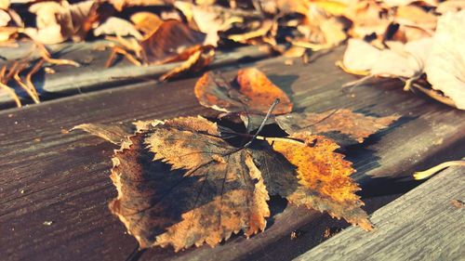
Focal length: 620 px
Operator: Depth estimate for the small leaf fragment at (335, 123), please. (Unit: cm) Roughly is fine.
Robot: 18 centimeters
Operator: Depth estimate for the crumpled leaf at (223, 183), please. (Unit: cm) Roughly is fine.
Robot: 15 centimeters
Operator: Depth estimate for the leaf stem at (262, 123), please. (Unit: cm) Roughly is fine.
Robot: 17 centimeters
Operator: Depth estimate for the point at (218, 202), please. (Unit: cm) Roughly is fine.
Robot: 14 centimeters
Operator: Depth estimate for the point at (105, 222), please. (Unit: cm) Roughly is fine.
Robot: 14 centimeters
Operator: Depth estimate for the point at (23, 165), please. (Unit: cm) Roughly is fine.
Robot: 16 centimeters
